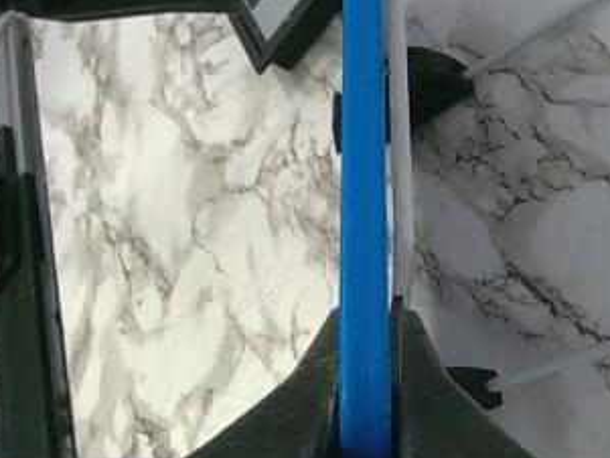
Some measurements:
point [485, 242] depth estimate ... 32 centimetres
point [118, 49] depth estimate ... 68 centimetres
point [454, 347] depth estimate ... 31 centimetres
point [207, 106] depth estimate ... 53 centimetres
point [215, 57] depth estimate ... 54 centimetres
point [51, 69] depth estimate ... 79 centimetres
